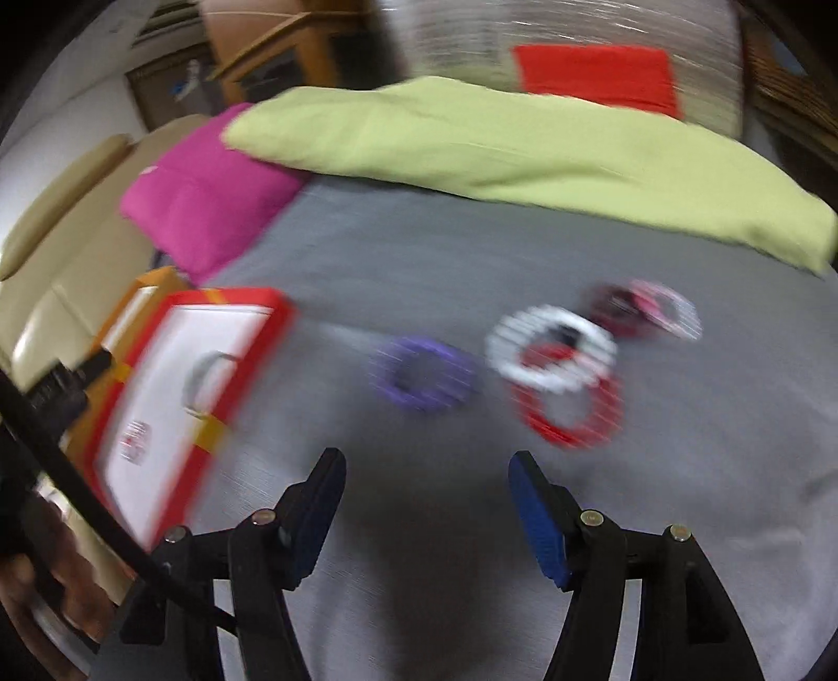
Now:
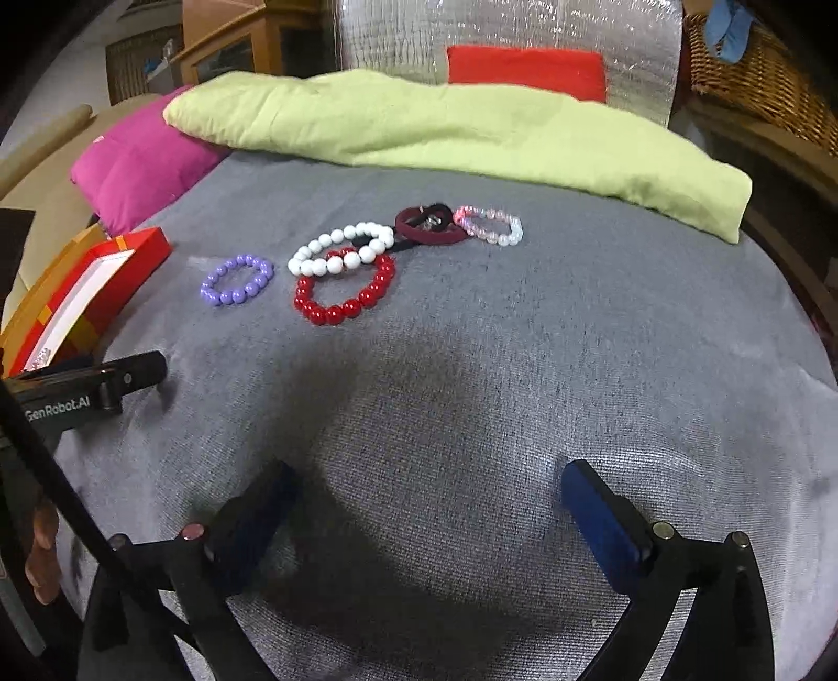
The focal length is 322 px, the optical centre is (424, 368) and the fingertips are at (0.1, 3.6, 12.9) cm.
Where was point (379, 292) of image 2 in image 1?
[616, 410]
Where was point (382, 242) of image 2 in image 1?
[598, 345]
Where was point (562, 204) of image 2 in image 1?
[703, 265]
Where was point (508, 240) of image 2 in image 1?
[693, 334]
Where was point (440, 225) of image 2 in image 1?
[627, 312]
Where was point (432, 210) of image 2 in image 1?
[616, 293]
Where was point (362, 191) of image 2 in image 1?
[520, 250]
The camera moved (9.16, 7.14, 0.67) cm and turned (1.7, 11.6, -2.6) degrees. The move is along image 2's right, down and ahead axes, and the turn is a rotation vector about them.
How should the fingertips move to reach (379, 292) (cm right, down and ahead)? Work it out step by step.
In image 1: (616, 410)
Lens distortion: too large to triangulate
Depth by eye: about 16.4 cm
Right of the camera: about -2.4 cm
Down from the camera: about -4.0 cm
Offset = (right, down, depth) - fingertips = (-2.4, -4.0, 16.4) - (0.1, 3.6, 12.9) = (-2.5, -7.6, 3.5) cm
Is that point where the fingertips would close? no
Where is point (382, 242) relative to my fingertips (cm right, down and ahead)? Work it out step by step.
In image 1: (598, 345)
Lens distortion: too large to triangulate
Depth by eye: about 17.7 cm
Right of the camera: about -2.5 cm
Down from the camera: about -7.4 cm
Offset = (right, down, depth) - fingertips = (-2.5, -7.4, 17.7) - (0.1, 3.6, 12.9) = (-2.6, -11.0, 4.8) cm
Is that point where the fingertips would close? no
